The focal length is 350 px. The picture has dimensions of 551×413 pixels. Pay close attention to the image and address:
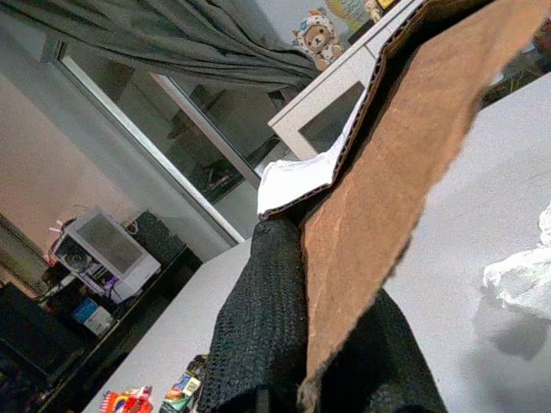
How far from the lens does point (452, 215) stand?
35.3cm

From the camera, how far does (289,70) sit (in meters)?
1.31

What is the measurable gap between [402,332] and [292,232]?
0.104ft

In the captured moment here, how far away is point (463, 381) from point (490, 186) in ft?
0.69

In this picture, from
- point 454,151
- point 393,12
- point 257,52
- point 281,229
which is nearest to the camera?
point 454,151

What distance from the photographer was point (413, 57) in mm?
66

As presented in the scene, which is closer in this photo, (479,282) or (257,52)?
(479,282)

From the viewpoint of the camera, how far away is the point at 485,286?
0.838 feet

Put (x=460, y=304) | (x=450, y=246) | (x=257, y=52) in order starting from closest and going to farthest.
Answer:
(x=460, y=304) < (x=450, y=246) < (x=257, y=52)

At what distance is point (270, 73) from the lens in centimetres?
133.1

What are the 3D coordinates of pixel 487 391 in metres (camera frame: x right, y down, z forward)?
(0.121, 0.108, 0.199)

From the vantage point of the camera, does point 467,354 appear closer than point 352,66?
Yes

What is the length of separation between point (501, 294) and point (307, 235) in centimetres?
22.3

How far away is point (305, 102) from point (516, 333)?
882 millimetres

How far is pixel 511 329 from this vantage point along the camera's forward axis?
21.6cm

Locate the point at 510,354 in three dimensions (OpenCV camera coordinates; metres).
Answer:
(0.139, 0.089, 0.205)

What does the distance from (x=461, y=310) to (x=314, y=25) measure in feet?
3.55

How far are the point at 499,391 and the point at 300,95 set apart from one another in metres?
0.92

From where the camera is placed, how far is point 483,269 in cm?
26.8

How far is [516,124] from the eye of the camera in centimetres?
40.4

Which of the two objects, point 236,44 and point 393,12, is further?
point 236,44

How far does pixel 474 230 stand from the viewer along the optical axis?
31.2 cm

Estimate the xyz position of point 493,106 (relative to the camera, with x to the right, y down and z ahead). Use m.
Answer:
(0.305, -0.136, 0.485)
